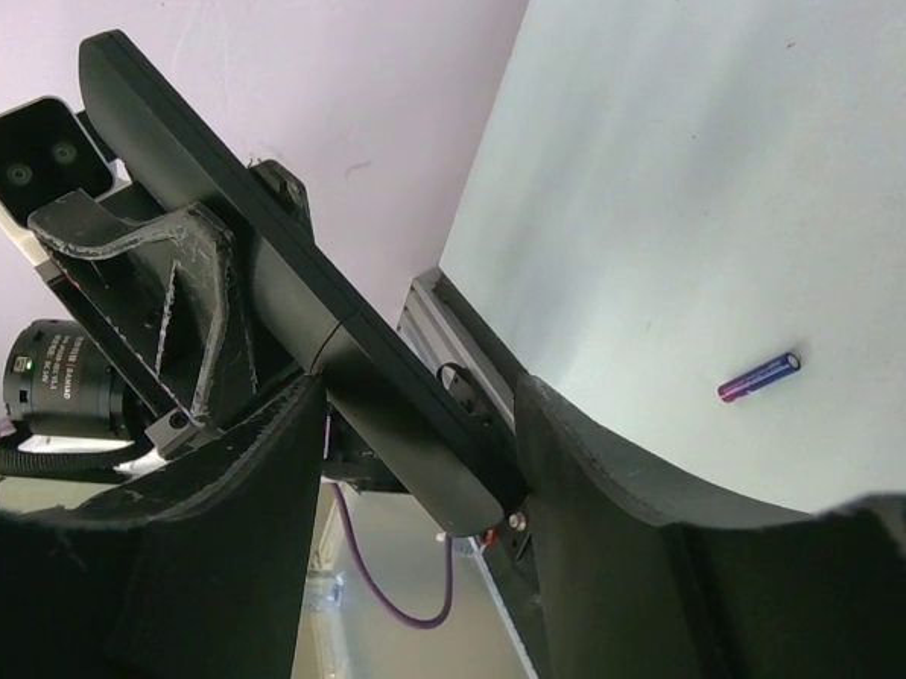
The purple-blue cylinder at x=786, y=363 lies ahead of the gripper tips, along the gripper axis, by 8.2 cm.
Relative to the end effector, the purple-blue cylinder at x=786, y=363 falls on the right.
